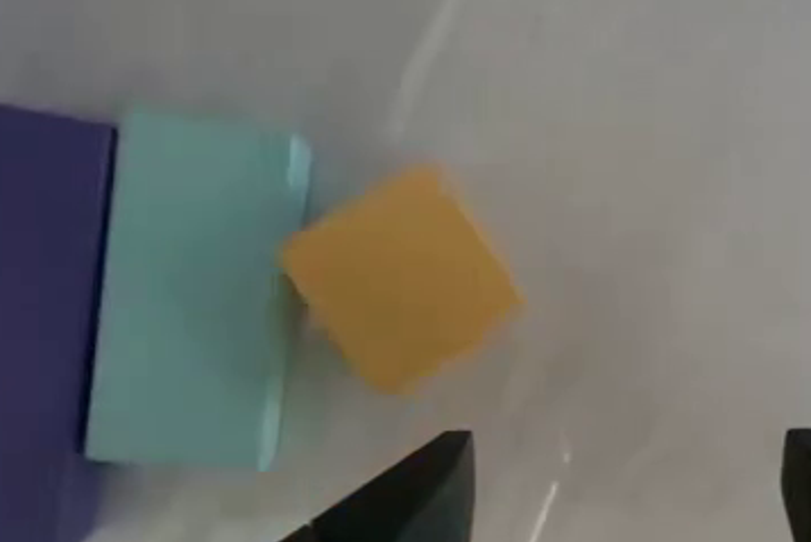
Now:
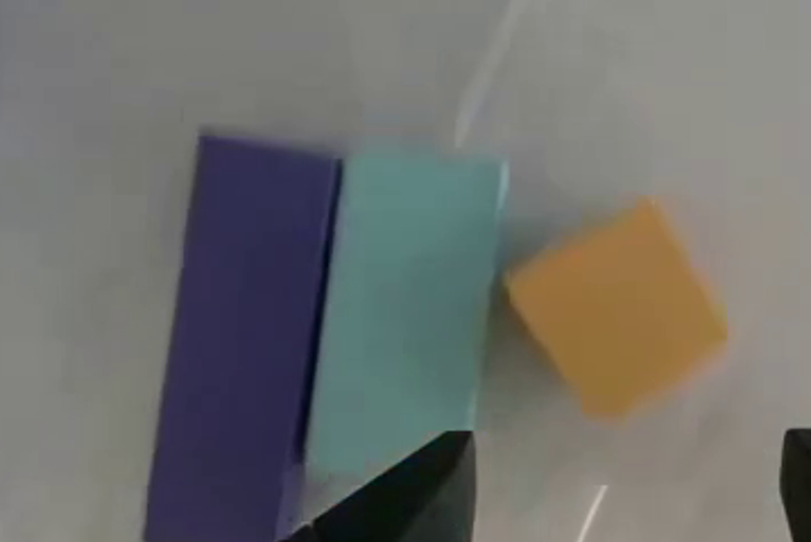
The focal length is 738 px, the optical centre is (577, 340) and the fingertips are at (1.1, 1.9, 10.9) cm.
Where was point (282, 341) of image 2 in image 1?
[56, 325]
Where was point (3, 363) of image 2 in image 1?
out of view
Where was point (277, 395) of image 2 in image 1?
[53, 384]
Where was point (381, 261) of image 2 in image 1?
[162, 237]
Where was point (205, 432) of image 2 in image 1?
out of view
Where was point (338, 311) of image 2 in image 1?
[118, 295]
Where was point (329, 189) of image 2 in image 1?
[104, 161]
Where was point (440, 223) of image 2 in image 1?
[225, 195]
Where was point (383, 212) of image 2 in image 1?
[165, 184]
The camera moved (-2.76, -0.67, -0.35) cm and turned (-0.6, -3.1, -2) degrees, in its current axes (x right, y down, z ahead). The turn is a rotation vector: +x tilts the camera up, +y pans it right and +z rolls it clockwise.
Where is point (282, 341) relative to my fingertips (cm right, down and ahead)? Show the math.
Same point in image 1: (56, 325)
Lens distortion: small
With the camera's turn undone = (56, 325) rotated by (0.6, 3.1, 2) degrees = (114, 301)
Disparity in x = 114 - 282 = -168 px
Pixels from centre = 114 - 577 = -463 px
Depth = (focal length * move right - pixels from centre * move ahead) / disparity = (738 * (-2.76) - (-463) * (-0.35)) / (-168) = (-2036.88 - 162.05) / (-168) = -2198.93 / (-168) = 13.1 cm
Right of the camera = (x - centre x) * depth / focal length = (282 - 577) * 13.1 / 738 = -5.2 cm
Down from the camera = (y - centre y) * depth / focal length = (341 - 340) * 13.1 / 738 = 0.0 cm
Offset = (right, down, depth) - fingertips = (-5.2, 0.0, 13.1) - (1.1, 1.9, 10.9) = (-6.3, -1.9, 2.2) cm
Would closing now pinch that exact spot? no
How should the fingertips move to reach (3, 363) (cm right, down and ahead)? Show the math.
Same point in image 1: out of view, so can't triangulate
Depth by eye ~ 13.8 cm
Right of the camera ~ -10.9 cm
Down from the camera ~ 0.4 cm
Offset = (right, down, depth) - fingertips = (-10.9, 0.4, 13.8) - (1.1, 1.9, 10.9) = (-12.0, -1.5, 2.9) cm
Would closing now pinch that exact spot? no
